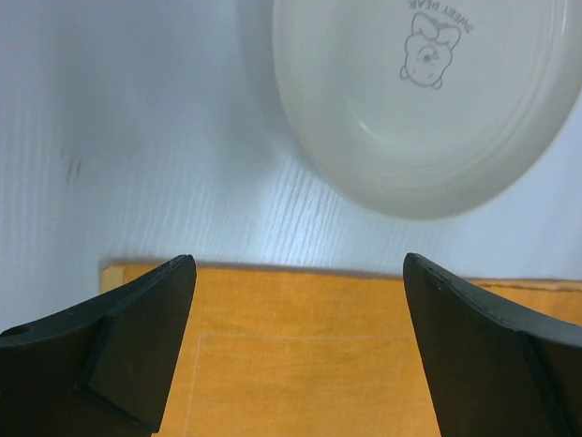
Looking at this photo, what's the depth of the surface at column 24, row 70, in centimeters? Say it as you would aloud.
Sixteen centimetres.
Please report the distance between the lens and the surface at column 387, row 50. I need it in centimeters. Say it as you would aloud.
Twenty centimetres.
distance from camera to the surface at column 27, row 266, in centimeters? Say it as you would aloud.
Nineteen centimetres.
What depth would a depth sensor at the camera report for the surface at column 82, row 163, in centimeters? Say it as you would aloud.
Eighteen centimetres.
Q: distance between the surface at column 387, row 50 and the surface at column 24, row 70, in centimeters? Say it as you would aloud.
Eighteen centimetres.
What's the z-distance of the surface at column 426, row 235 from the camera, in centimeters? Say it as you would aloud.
Twenty-five centimetres.
